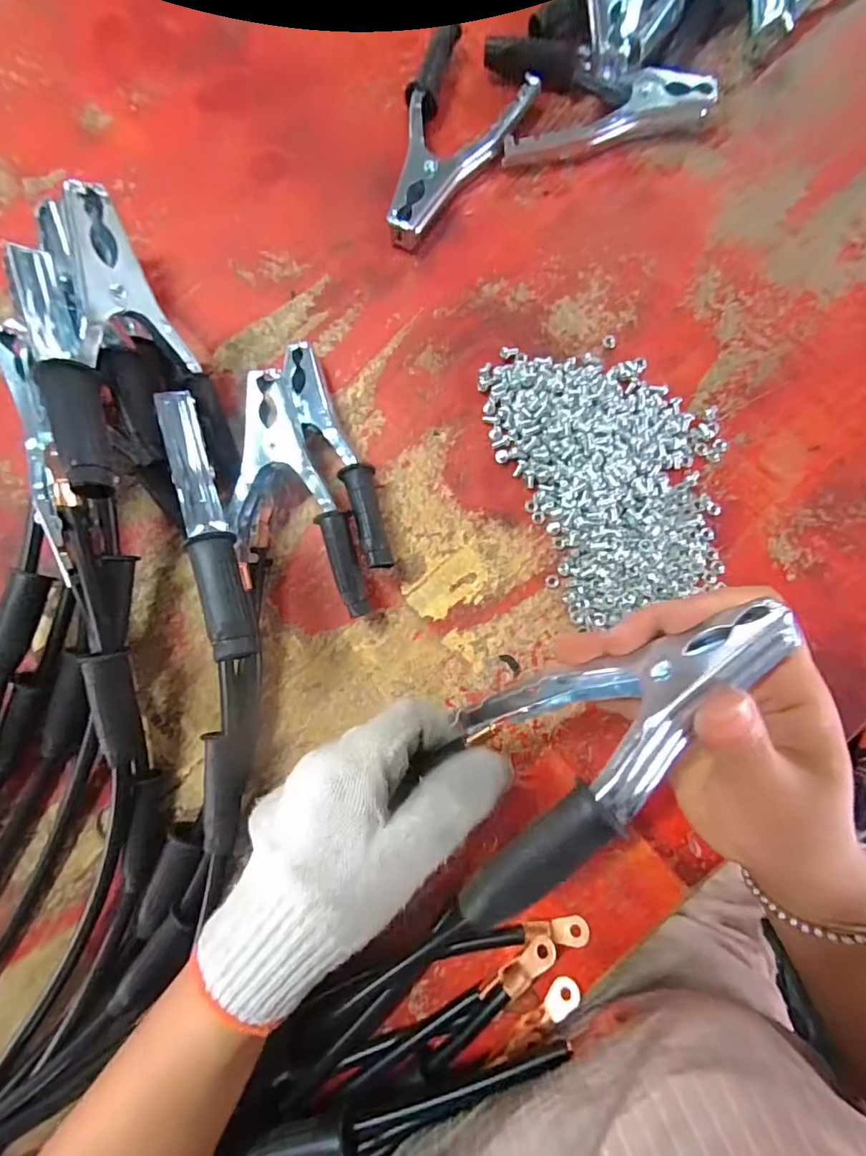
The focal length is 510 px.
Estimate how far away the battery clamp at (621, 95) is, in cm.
33.3
